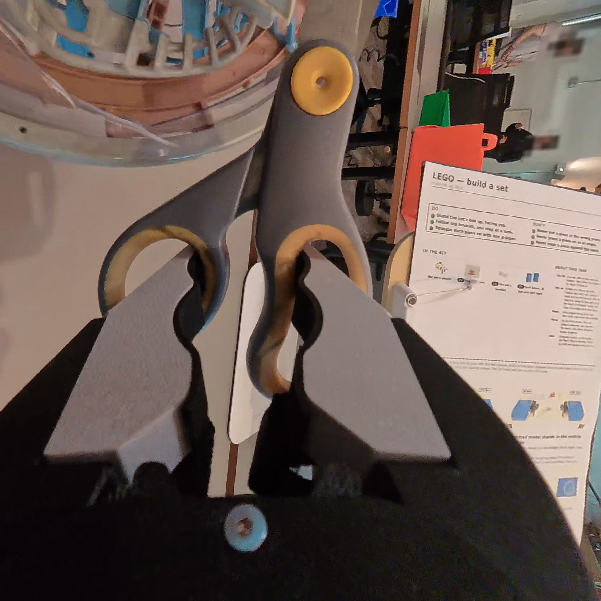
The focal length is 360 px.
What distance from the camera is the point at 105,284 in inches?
4.46

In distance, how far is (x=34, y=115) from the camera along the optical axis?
0.108 m

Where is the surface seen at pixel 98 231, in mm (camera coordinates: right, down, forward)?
(-145, -50, 238)

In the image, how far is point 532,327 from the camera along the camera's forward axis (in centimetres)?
46.2

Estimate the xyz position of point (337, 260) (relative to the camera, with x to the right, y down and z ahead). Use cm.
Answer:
(1.3, -1.6, 14.0)

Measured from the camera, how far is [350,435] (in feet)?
0.227

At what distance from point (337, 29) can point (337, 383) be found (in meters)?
0.091

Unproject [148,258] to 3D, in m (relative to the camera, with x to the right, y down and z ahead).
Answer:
(-0.127, -0.035, 0.284)

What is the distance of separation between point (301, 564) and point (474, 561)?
0.022 meters

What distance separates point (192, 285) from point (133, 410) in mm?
42

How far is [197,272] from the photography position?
0.373ft

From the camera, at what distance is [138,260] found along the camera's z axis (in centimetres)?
27.5

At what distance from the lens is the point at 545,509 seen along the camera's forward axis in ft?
0.209

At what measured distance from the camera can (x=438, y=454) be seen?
0.069 m

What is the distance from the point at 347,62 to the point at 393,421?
3.50 inches

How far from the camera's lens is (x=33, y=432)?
0.061m
